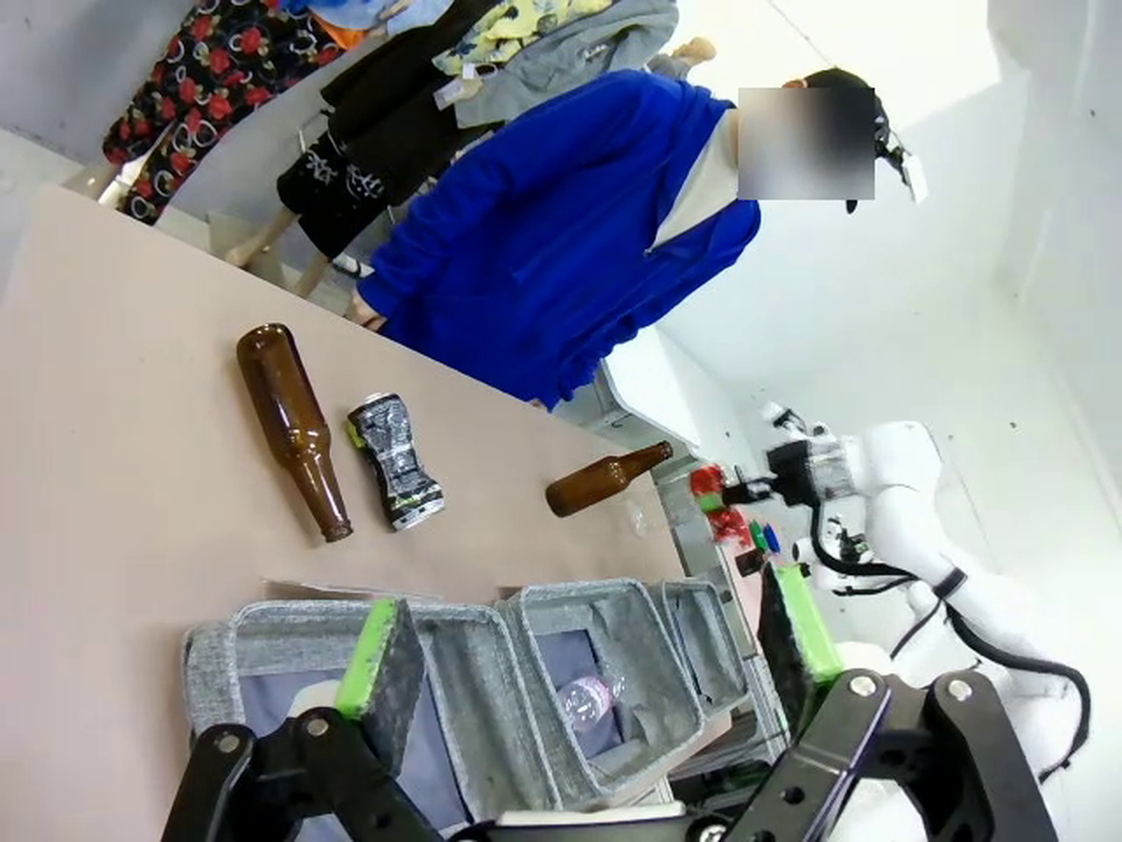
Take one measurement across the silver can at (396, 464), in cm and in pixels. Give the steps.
True size: about 12.7 cm
Edges: (368, 400), (421, 522)
Size in the image = sqrt((421 - 368)^2 + (522 - 400)^2) = 133 px
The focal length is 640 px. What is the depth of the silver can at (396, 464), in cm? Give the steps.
Depth = focal length * true size / size in the image = 640 * 12.7 / 133 = 61.1 cm
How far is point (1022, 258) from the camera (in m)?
2.48
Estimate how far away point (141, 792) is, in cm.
28.2
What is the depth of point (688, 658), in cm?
105.6
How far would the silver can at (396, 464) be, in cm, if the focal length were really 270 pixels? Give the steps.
Depth = focal length * true size / size in the image = 270 * 12.7 / 133 = 25.8 cm
